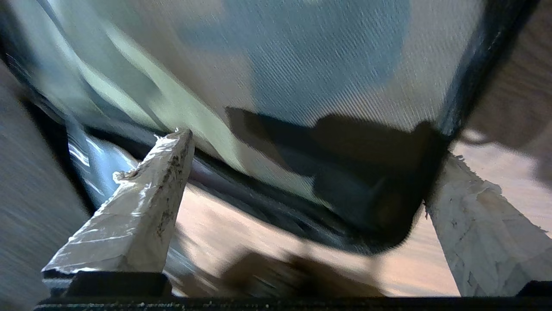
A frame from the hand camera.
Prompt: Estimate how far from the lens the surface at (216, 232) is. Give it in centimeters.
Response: 55.5 centimetres.

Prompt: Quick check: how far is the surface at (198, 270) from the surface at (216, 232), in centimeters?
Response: 19.8 centimetres.

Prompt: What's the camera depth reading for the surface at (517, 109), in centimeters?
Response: 22.5 centimetres.

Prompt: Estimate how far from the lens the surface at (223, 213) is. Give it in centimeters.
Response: 50.9 centimetres.

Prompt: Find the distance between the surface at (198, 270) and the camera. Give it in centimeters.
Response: 68.5 centimetres.

